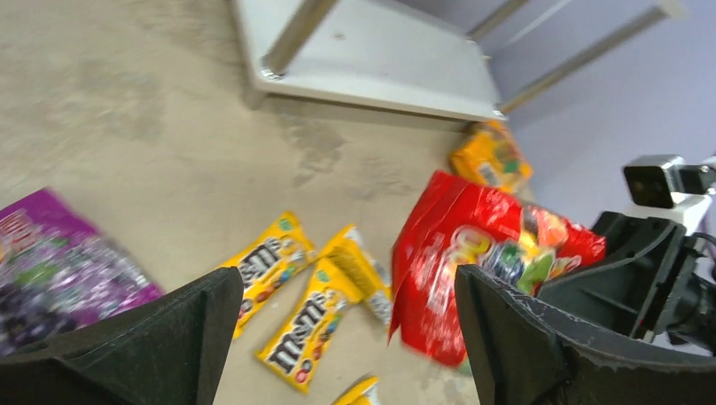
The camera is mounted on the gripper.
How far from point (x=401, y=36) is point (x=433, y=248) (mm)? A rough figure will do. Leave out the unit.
445

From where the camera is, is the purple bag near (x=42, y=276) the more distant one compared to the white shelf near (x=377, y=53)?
no

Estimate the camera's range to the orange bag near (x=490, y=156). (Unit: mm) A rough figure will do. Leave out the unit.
613

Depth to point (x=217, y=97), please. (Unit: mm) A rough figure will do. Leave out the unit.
432

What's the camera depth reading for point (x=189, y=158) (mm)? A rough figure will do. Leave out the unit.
387

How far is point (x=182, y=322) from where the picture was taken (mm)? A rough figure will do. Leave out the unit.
100

